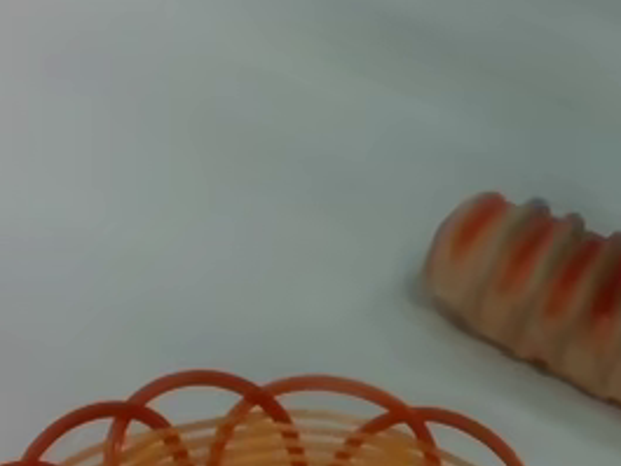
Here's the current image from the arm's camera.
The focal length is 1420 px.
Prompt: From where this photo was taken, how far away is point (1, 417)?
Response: 15.1 in

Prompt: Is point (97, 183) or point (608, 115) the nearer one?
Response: Point (97, 183)

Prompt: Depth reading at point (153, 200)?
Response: 19.6 in

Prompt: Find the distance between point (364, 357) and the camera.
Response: 17.3 in

